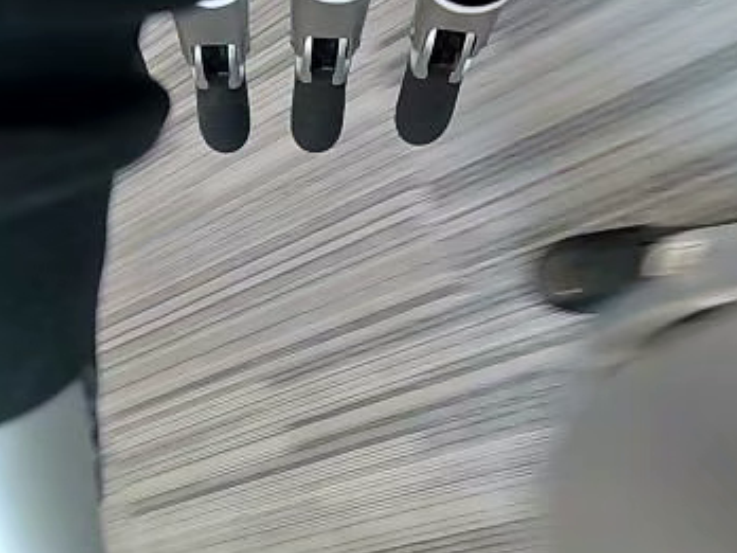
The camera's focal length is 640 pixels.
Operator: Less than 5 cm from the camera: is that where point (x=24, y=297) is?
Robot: No.
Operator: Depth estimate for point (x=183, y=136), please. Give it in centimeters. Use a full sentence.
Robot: Looking through the camera, point (x=183, y=136) is about 68 cm away.
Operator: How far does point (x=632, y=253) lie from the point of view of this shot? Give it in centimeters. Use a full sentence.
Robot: In camera coordinates, point (x=632, y=253) has a depth of 53 cm.
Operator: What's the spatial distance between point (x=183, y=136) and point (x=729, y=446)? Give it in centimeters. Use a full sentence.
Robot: The vector from point (x=183, y=136) to point (x=729, y=446) has a length of 60 cm.
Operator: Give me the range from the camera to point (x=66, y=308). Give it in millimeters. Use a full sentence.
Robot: Along the camera's viewing axis, point (x=66, y=308) is 86 mm out.
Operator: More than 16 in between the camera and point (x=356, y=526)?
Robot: Yes.
